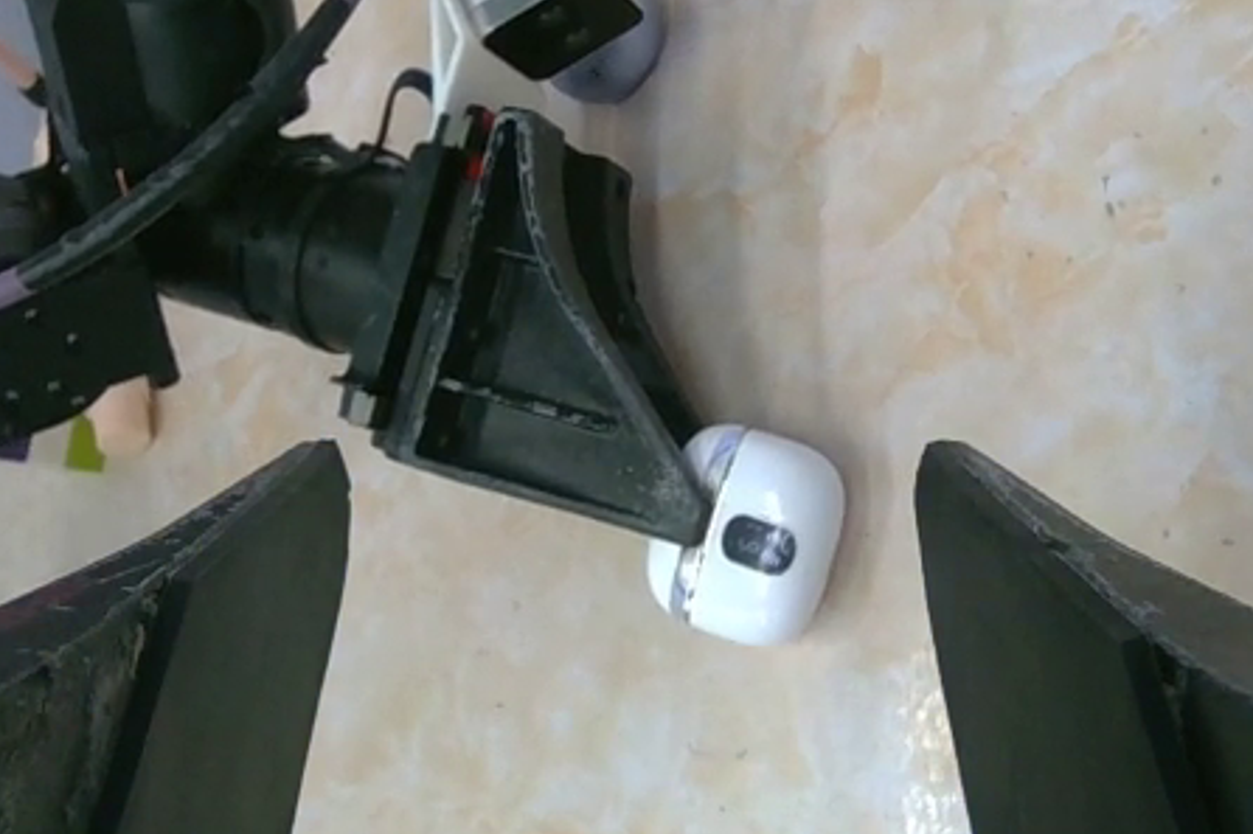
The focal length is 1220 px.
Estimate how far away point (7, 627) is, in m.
0.089
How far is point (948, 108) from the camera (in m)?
0.327
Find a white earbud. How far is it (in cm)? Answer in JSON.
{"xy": [740, 582], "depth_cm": 30.7}
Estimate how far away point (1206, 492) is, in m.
0.260
